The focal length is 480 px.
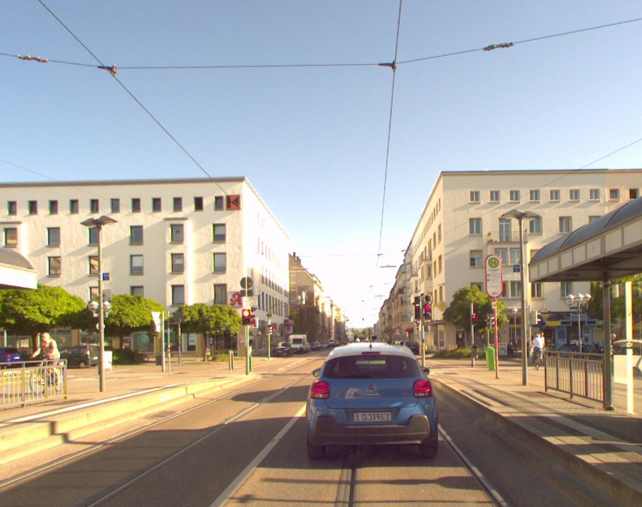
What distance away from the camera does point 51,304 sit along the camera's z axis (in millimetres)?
39203

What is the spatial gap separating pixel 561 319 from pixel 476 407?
31398 mm

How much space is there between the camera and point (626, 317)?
7.29 m

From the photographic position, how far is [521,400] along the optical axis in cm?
855

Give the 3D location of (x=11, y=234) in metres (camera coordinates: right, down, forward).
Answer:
(-32.76, -1.50, 55.79)

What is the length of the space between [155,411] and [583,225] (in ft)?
30.6

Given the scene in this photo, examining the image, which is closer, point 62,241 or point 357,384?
point 357,384

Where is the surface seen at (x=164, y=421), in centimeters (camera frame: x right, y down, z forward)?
(-319, 340, 978)

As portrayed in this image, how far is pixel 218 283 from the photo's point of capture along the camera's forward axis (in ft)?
163

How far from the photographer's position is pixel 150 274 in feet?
166

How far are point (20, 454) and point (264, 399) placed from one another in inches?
271

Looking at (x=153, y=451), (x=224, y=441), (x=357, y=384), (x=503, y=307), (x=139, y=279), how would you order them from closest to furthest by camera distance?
(x=357, y=384) < (x=153, y=451) < (x=224, y=441) < (x=503, y=307) < (x=139, y=279)

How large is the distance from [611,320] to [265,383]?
41.8 feet

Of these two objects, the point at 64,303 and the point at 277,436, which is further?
the point at 64,303

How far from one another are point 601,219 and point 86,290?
172 feet

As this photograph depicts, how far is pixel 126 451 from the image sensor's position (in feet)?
22.2

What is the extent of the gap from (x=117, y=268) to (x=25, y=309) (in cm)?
1355

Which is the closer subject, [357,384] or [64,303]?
[357,384]

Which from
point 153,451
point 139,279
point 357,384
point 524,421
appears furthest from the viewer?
point 139,279

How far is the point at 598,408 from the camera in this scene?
7.54 m

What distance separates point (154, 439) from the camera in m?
7.66

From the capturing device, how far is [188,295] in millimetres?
49568

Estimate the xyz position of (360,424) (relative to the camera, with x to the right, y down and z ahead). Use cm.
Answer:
(50, 206, 566)
